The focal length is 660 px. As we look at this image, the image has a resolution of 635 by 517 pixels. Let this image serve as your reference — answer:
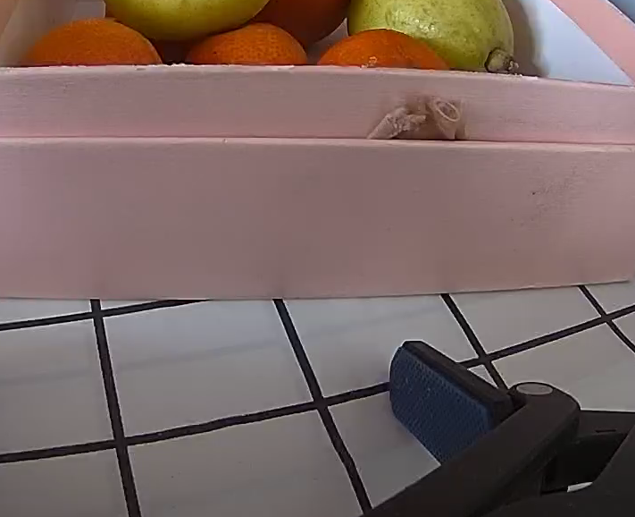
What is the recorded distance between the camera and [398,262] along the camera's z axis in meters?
0.174

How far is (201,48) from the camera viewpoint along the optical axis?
200 millimetres

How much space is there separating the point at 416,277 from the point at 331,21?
0.128m

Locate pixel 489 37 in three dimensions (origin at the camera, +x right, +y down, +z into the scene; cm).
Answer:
(6.3, -7.5, 22.1)

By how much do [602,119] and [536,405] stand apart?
0.093m

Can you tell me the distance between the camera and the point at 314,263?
0.555 ft

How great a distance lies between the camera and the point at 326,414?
0.504ft

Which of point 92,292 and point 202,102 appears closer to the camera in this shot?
point 202,102

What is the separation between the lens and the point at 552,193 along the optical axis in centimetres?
16.6

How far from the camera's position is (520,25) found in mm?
256

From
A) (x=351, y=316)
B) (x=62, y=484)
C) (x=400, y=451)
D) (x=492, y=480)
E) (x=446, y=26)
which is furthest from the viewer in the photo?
(x=446, y=26)

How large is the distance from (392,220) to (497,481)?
9.6 cm

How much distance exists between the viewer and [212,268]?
165mm

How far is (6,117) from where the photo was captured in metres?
0.125

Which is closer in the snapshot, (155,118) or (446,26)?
(155,118)

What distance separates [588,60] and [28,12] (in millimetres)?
184

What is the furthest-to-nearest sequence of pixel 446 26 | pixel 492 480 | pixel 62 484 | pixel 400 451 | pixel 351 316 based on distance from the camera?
pixel 446 26
pixel 351 316
pixel 400 451
pixel 62 484
pixel 492 480

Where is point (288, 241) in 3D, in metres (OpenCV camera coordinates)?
(-0.007, -0.004, 0.162)

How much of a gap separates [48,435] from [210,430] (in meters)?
0.036

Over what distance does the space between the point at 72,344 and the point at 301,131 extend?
7.6cm

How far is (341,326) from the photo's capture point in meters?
0.174

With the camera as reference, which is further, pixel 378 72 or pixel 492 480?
pixel 378 72

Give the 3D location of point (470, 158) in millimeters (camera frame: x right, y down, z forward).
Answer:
(36, -22, 153)
